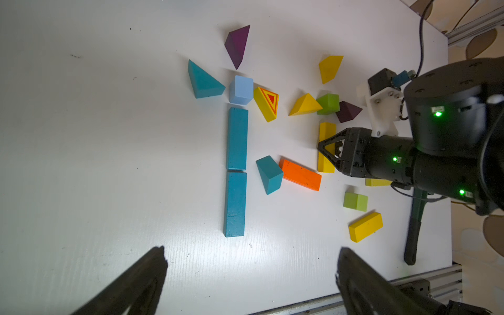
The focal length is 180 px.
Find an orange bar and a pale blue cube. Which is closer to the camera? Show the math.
Orange bar: pixel (300, 175), depth ≈ 31.4 cm
Pale blue cube: pixel (242, 84), depth ≈ 26.0 cm
Compare the depths: 26.0 < 31.4
Answer: pale blue cube
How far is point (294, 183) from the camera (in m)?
0.324
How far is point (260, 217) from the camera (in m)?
0.293
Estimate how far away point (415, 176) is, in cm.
20.4
